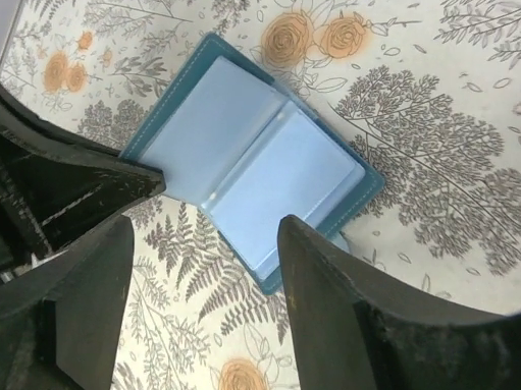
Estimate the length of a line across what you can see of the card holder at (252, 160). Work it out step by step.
Real span ≈ 10.3 cm
Opposite edges: (205, 213), (306, 106)
Span in pixels = √((306 - 205)² + (213 - 106)²) = 147 px
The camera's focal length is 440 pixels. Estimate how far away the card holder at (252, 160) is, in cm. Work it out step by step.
Distance from the camera = focal length · real span / span in pixels = 440 · 10.3 / 147 = 30.8 cm
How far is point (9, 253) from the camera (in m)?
0.23
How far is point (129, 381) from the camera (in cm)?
35.7
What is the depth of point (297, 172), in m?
0.27
